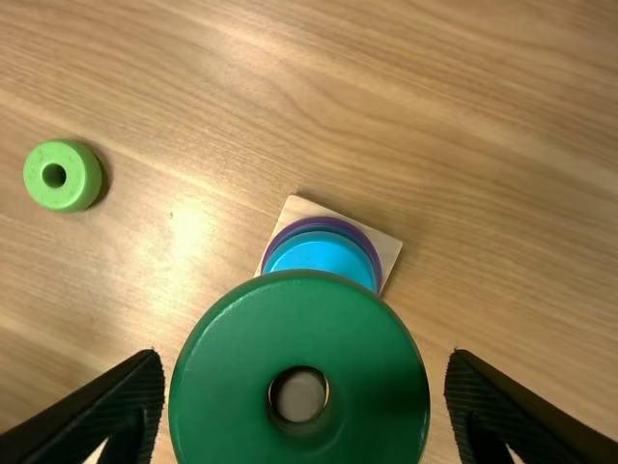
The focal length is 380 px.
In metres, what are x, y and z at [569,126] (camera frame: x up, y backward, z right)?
(0.074, -0.254, 0.182)

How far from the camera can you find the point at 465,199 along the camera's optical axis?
26.3cm

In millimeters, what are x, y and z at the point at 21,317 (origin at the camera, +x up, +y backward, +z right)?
(-67, -296, -224)

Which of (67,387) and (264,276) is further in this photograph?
(67,387)

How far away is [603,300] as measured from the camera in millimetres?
264

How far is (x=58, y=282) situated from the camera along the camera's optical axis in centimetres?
29.1

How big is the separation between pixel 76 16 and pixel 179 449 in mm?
312

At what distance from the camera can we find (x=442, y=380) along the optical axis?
27.7 cm

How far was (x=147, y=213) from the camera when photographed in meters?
0.281

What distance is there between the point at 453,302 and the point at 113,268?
0.256 meters

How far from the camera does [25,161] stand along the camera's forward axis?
0.263m

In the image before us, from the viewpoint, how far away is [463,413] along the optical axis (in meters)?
0.083

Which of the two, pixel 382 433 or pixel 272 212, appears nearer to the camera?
pixel 382 433

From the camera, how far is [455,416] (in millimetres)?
88

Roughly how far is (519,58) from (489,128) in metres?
0.050

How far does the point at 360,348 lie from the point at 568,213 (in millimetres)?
251

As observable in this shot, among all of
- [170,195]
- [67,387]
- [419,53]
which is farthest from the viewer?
[67,387]
